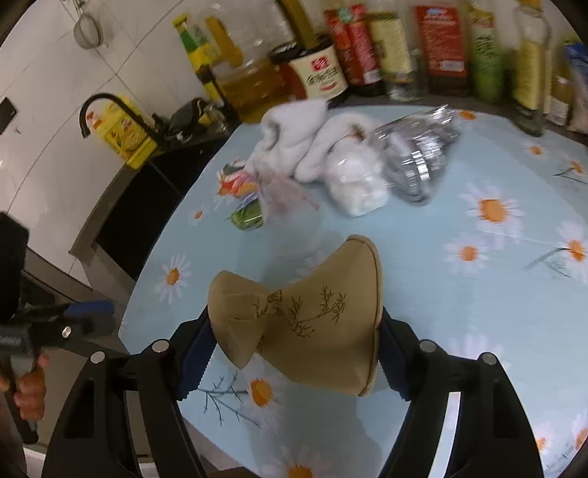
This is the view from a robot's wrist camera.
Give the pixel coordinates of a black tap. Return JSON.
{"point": [134, 116]}

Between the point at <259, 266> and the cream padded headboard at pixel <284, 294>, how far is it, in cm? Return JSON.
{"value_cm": null}

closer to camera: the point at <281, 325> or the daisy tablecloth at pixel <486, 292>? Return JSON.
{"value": "point at <281, 325>"}

